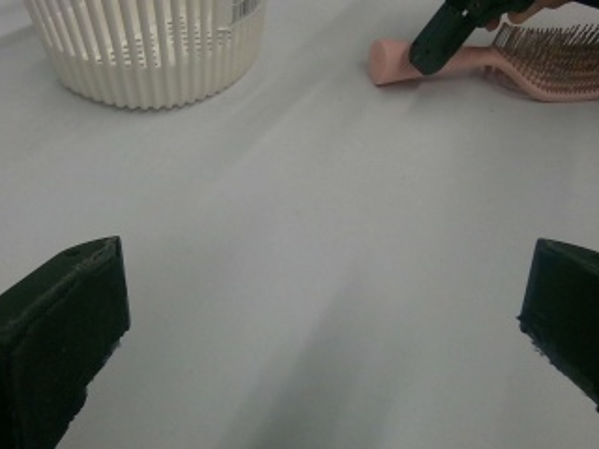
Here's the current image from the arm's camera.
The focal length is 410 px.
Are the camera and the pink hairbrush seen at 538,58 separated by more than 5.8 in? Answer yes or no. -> Yes.
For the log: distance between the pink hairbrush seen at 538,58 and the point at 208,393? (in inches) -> 14 in.
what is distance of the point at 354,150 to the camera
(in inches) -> 10 in.
